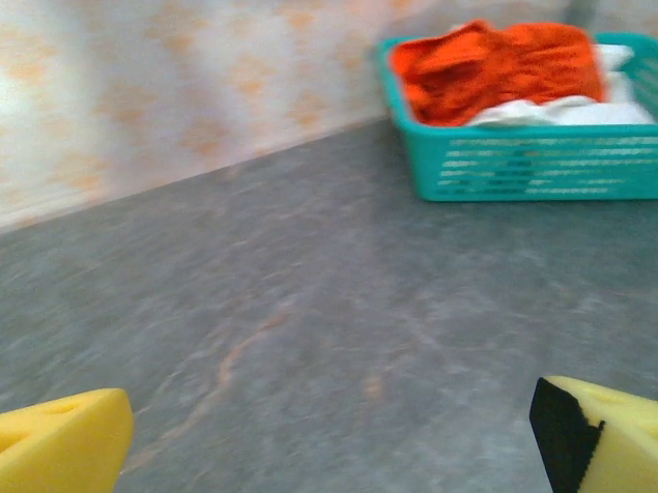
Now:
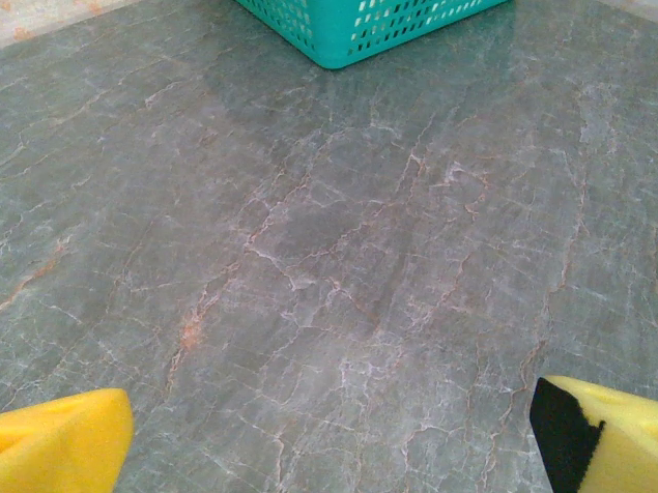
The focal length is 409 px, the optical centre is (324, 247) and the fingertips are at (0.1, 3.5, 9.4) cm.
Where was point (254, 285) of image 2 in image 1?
[421, 363]
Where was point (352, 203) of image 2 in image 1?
[499, 314]
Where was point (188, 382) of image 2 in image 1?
[371, 424]
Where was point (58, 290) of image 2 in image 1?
[283, 337]
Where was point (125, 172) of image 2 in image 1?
[329, 260]
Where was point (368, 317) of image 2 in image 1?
[511, 408]
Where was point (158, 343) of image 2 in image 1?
[349, 390]
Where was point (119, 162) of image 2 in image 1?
[324, 252]
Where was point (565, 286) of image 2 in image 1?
out of view
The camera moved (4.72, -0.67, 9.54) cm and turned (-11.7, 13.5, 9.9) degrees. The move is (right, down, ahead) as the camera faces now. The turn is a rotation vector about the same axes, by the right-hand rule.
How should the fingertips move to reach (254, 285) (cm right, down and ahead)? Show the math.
Match in image 1: (421, 363)
Lens distortion: small
Without the rotation = (421, 363) rotated by (11.7, -13.5, -9.9) degrees = (332, 265)
Shift in x = 332 - 254 = 78 px
Pixels from centre = 332 - 324 = 8 px
Depth = (focal length * move right - pixels from centre * move ahead) / shift = (409 * 4.72 - 8 * 9.54) / 78 = (1930.48 - 76.32) / 78 = 1854.16 / 78 = 23.8 cm
Right of the camera = (x - centre x) * depth / focal length = (254 - 324) * 23.8 / 409 = -4.1 cm
Down from the camera = (y - centre y) * depth / focal length = (285 - 247) * 23.8 / 409 = 2.2 cm
From the fingertips = (right, down, depth) - fingertips = (-4.1, 2.2, 23.8) - (0.1, 3.5, 9.4) = (-4.2, -1.3, 14.4) cm
Between the fingers? no
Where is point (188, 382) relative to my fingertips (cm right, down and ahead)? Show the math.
Match in image 1: (371, 424)
Lens distortion: small
Without the rotation = (371, 424) rotated by (11.7, -13.5, -9.9) degrees = (295, 329)
Shift in x = 295 - 188 = 107 px
Pixels from centre = 295 - 324 = -29 px
Depth = (focal length * move right - pixels from centre * move ahead) / shift = (409 * 4.72 - (-29) * 9.54) / 107 = (1930.48 - (-276.66)) / 107 = 2207.14 / 107 = 20.6 cm
Right of the camera = (x - centre x) * depth / focal length = (188 - 324) * 20.6 / 409 = -6.8 cm
Down from the camera = (y - centre y) * depth / focal length = (382 - 247) * 20.6 / 409 = 6.8 cm
From the fingertips = (right, down, depth) - fingertips = (-6.8, 6.8, 20.6) - (0.1, 3.5, 9.4) = (-6.9, 3.3, 11.2) cm
Between the fingers? no
